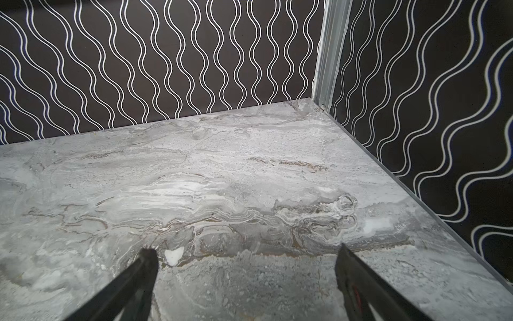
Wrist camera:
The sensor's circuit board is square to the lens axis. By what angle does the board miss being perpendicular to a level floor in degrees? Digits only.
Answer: 40
